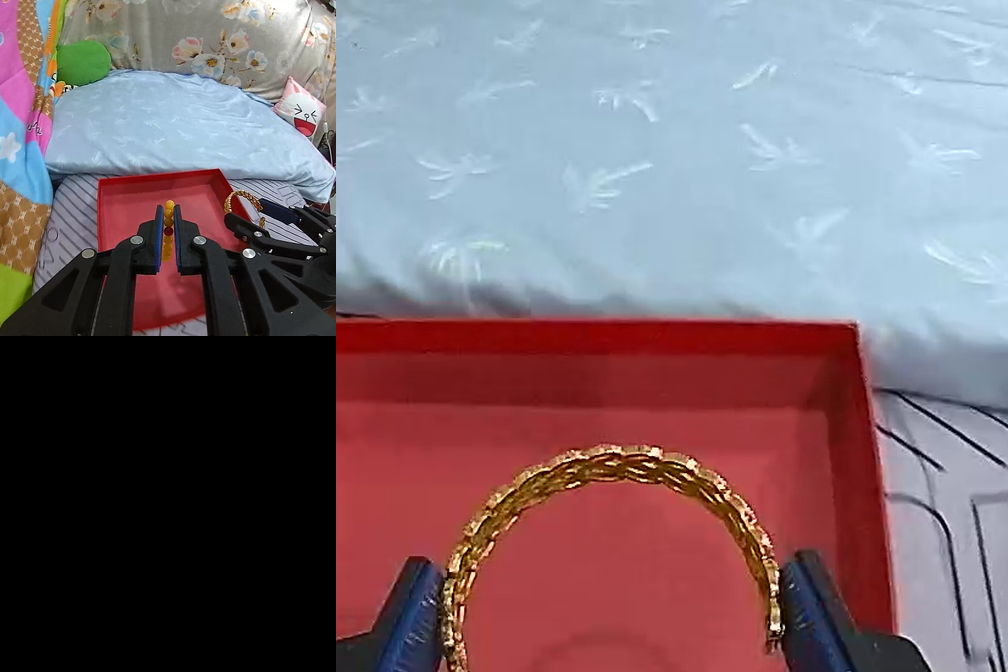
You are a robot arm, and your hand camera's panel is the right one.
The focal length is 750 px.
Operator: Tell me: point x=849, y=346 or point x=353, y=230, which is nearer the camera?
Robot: Point x=849, y=346.
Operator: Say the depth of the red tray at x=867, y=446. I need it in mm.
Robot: 237 millimetres.
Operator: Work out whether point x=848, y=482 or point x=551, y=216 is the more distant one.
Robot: Point x=551, y=216.
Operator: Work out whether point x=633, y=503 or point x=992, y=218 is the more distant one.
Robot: Point x=992, y=218.
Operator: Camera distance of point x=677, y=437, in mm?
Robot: 292 millimetres.
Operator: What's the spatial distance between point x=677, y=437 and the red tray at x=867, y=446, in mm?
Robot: 82 millimetres.
